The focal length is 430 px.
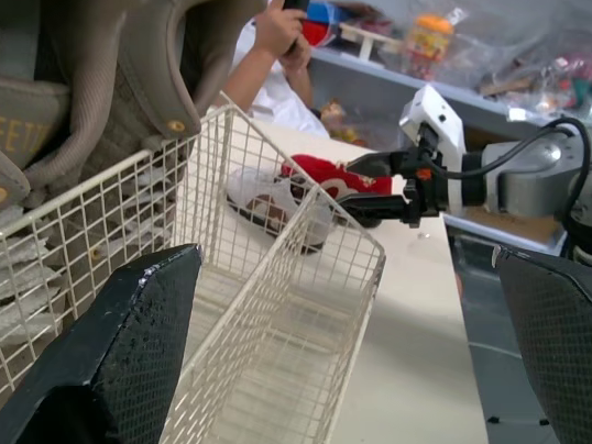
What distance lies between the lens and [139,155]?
21.6 centimetres

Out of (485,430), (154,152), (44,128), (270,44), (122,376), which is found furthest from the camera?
(270,44)

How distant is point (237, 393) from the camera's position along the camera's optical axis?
1.058ft

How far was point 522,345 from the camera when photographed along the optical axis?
0.088m

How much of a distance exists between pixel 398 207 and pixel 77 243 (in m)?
0.277

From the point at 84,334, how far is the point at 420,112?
1.054ft

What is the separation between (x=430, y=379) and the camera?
37.5cm

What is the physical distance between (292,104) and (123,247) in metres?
0.852

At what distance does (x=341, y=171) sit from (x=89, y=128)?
16.58 inches

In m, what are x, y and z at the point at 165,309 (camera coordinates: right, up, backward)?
(-0.024, -0.016, -0.079)

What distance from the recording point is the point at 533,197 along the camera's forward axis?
1.125 ft

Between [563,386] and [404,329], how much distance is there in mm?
360

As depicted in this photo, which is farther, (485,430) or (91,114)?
(485,430)

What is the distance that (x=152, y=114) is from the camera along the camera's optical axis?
0.695 feet

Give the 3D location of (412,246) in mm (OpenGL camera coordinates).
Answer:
(148, -32, -549)

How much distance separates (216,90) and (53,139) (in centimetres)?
10.9

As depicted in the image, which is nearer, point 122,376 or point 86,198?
point 122,376

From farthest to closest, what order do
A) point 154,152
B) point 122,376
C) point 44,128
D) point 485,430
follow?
point 485,430
point 154,152
point 44,128
point 122,376

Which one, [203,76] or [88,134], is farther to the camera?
[203,76]

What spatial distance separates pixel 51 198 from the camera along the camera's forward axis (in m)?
0.175

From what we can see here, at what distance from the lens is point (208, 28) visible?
0.235 m

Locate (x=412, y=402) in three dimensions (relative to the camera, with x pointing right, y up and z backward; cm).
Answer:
(9.6, -14.9, -35.0)

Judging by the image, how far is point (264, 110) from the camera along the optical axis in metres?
0.993
